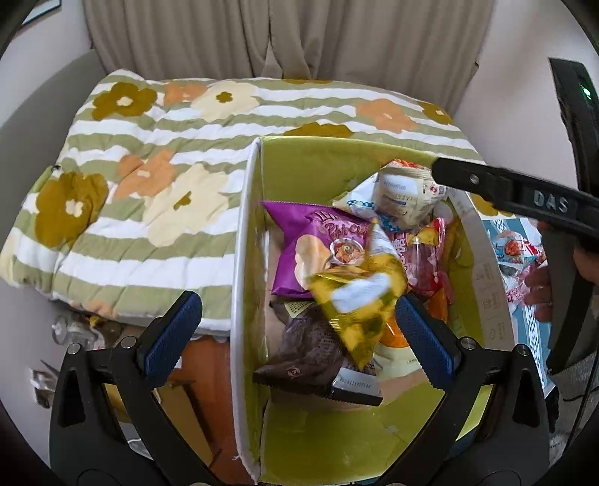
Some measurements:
Q: Can you tell if the green-lined cardboard box near (300, 165) is closer to the camera than the striped floral quilt near (150, 180)?
A: Yes
B: No
A: A
Q: Estimate how far from the lens the cheese-stick chip bag near (404, 198) is.
A: 21.3 centimetres
B: 102.2 centimetres
C: 9.7 centimetres
D: 46.6 centimetres
A: A
Q: distance camera the dark brown bag near (311, 355)
A: 16.0 centimetres
B: 28.1 centimetres
A: A
Q: Has the gold bag near (359, 299) got more than 30 centimetres of space between it and the camera?
A: Yes
B: No
A: B
